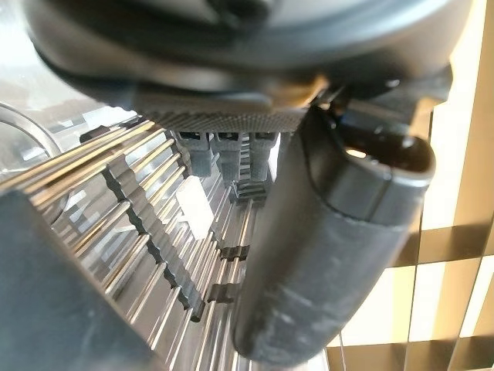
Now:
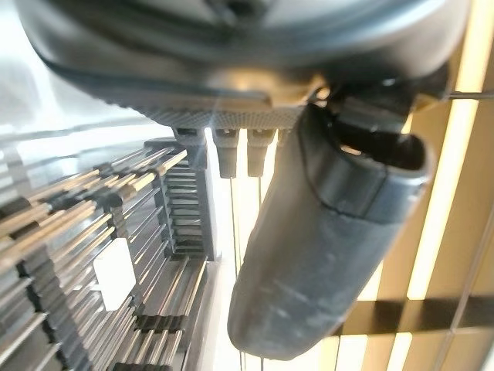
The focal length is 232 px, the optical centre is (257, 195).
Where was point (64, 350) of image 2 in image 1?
[170, 269]
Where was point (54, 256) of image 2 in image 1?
[143, 185]
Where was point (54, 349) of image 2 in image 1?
[162, 267]
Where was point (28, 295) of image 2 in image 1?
[130, 219]
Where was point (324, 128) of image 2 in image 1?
on the gripper
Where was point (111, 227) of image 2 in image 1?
[181, 167]
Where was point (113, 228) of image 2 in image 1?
[184, 167]
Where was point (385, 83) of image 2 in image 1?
on the gripper
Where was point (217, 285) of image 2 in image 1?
hidden
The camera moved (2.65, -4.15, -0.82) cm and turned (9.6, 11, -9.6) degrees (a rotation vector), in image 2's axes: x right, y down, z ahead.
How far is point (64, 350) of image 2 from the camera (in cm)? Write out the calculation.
Match in image 1: (170, 269)
Lens distortion: small
Without the rotation = (170, 269) rotated by (-9.6, -11, 9.6) degrees = (88, 302)
Disparity in y = 302 - 350 = -48 px
Pixels from centre = 302 - 195 = 107 px
Depth = (focal length × move down - pixels from centre × move ahead) / disparity = (232 × (-4.15) - 107 × (-0.82)) / (-48) = (-962.8 - (-87.74)) / (-48) = -875.06 / (-48) = 18.2 cm
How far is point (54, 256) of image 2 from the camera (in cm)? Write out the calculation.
Match in image 1: (143, 185)
Lens distortion: small
Without the rotation = (143, 185) rotated by (-9.6, -11, 9.6) degrees = (82, 200)
Disparity in y = 200 - 256 = -56 px
Pixels from centre = 200 - 195 = 5 px
Depth = (focal length × move down - pixels from centre × move ahead) / disparity = (232 × (-4.15) - 5 × (-0.82)) / (-56) = (-962.8 - (-4.1)) / (-56) = -958.7 / (-56) = 17.1 cm
